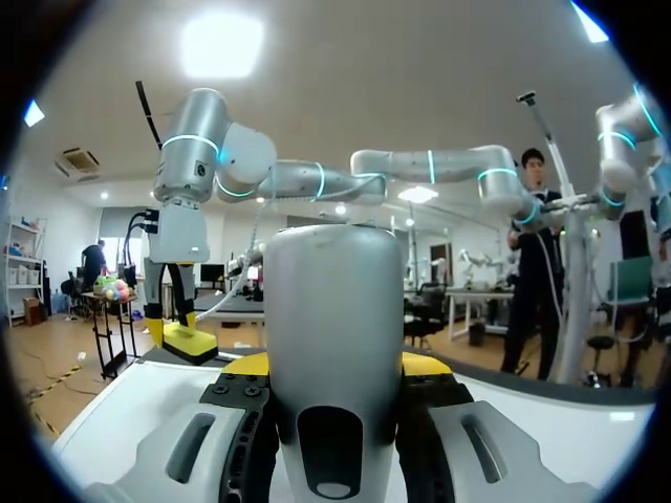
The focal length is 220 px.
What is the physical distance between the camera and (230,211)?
14.510 feet

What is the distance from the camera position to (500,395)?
0.718 ft

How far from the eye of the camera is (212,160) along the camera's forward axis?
0.26m

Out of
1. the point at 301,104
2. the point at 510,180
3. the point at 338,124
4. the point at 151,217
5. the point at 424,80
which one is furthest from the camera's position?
the point at 338,124

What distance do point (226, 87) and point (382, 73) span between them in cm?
142.8

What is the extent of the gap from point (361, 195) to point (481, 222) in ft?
15.12

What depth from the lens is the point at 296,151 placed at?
2.72 m

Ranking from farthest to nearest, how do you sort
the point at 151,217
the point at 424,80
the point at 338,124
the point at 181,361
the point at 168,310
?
the point at 168,310 → the point at 338,124 → the point at 424,80 → the point at 181,361 → the point at 151,217

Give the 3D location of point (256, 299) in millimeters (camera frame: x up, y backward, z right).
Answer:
(-336, -1760, -709)

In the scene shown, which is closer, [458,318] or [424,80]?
[424,80]

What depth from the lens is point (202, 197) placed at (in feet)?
0.86

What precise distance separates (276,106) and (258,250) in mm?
1587

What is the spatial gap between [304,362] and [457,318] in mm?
4762

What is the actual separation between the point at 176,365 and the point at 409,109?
2568 mm

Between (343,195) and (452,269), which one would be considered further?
(452,269)

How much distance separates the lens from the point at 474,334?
8.634 ft

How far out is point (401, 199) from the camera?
4.29 metres

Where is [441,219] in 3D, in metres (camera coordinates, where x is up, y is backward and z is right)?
(0.938, -4.792, 2.385)

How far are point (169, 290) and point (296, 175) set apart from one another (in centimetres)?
449.1

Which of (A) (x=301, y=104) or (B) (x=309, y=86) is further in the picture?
(A) (x=301, y=104)

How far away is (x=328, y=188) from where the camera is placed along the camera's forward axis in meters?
0.50

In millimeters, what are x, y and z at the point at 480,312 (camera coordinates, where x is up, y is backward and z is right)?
(-952, -3309, 2493)

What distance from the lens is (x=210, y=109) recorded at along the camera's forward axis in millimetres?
237
